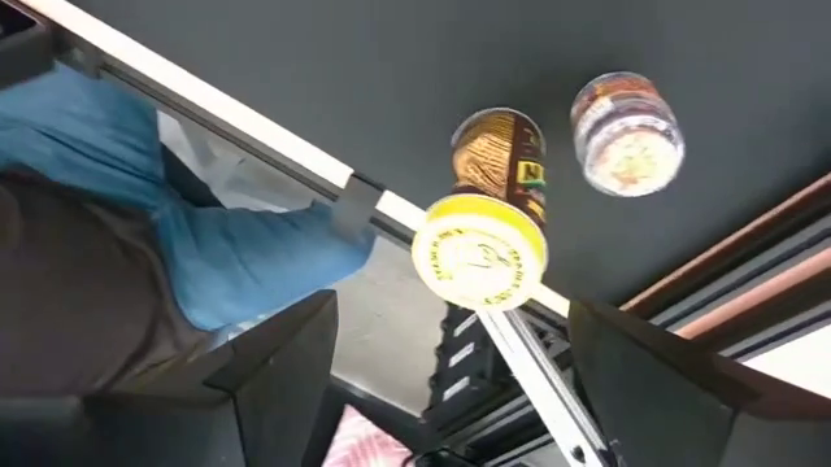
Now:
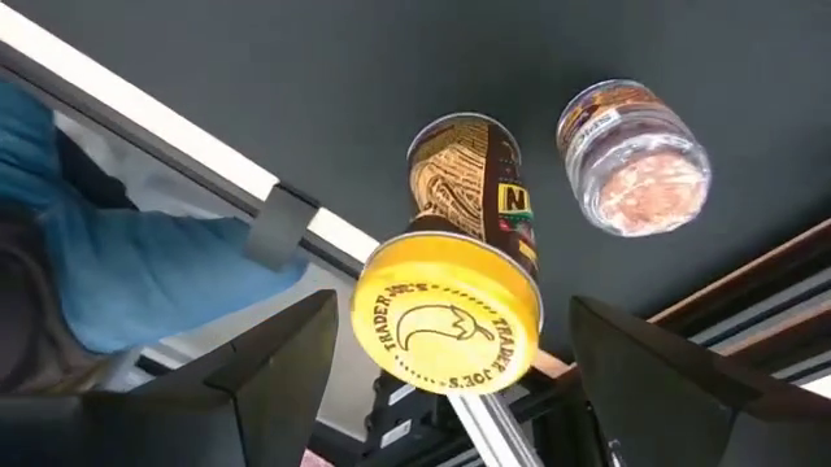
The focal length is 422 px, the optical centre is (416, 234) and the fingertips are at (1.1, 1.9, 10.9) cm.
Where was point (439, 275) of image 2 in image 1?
[472, 223]
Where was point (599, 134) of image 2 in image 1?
[597, 117]
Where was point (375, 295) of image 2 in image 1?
[430, 240]
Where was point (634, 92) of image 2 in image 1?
[627, 83]
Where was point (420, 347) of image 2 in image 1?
[461, 276]
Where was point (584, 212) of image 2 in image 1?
[586, 178]
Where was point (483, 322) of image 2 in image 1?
[503, 254]
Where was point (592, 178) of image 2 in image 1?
[590, 151]
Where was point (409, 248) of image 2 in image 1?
[452, 204]
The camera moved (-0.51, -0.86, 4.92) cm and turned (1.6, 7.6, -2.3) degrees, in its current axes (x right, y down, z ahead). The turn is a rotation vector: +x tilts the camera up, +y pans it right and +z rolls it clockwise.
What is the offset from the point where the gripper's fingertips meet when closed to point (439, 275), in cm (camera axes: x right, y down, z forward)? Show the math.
Match in image 1: (472, 223)
Lens distortion: small
Corrected for the turn = (472, 223) rotated by (-1.6, -7.6, 2.3) degrees = (416, 236)
Shift in y = 236 - 275 = -39 px
Pixels from centre = 236 - 234 = 2 px
Depth = (focal length * move down - pixels from centre * move ahead) / shift = (422 * (-0.86) - 2 * 4.92) / (-39) = (-362.92 - 9.84) / (-39) = -372.76 / (-39) = 9.6 cm
Right of the camera = (x - centre x) * depth / focal length = (439 - 416) * 9.6 / 422 = 0.5 cm
Down from the camera = (y - centre y) * depth / focal length = (275 - 234) * 9.6 / 422 = 0.9 cm
From the fingertips = (right, down, depth) - fingertips = (0.5, 0.9, 9.6) - (1.1, 1.9, 10.9) = (-0.6, -1.0, -1.3) cm
Between the fingers? maybe
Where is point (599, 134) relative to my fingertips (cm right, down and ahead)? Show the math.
Match in image 1: (597, 117)
Lens distortion: small
Corrected for the turn = (597, 117) rotated by (-1.6, -7.6, 2.3) degrees = (537, 141)
Shift in x = 537 - 599 = -62 px
Pixels from centre = 537 - 416 = 121 px
Depth = (focal length * move right - pixels from centre * move ahead) / shift = (422 * (-0.51) - 121 * 4.92) / (-62) = (-215.22 - 595.32) / (-62) = -810.54 / (-62) = 13.1 cm
Right of the camera = (x - centre x) * depth / focal length = (599 - 416) * 13.1 / 422 = 5.7 cm
Down from the camera = (y - centre y) * depth / focal length = (134 - 234) * 13.1 / 422 = -3.1 cm
From the fingertips = (right, down, depth) - fingertips = (5.7, -3.1, 13.1) - (1.1, 1.9, 10.9) = (4.6, -5.0, 2.2) cm
Between the fingers? no
